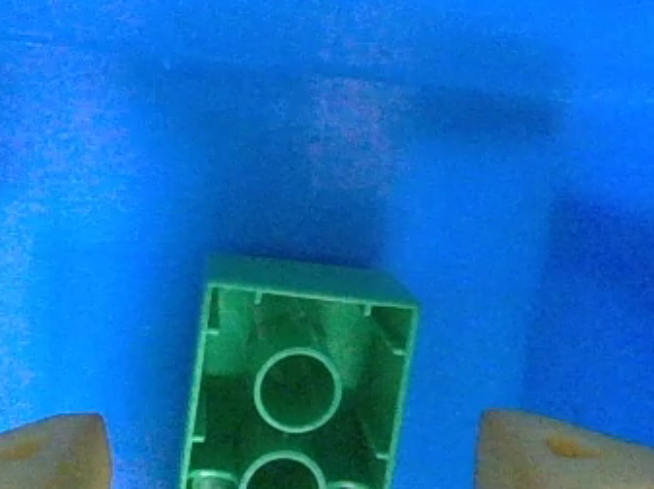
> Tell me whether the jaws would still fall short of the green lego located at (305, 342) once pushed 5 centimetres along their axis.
no
